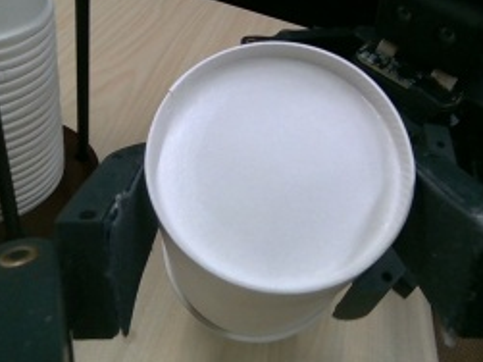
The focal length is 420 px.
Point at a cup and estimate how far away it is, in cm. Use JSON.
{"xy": [279, 166], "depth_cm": 8.3}
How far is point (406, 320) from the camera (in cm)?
22.0
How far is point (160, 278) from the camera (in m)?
0.214
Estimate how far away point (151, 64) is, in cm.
36.0
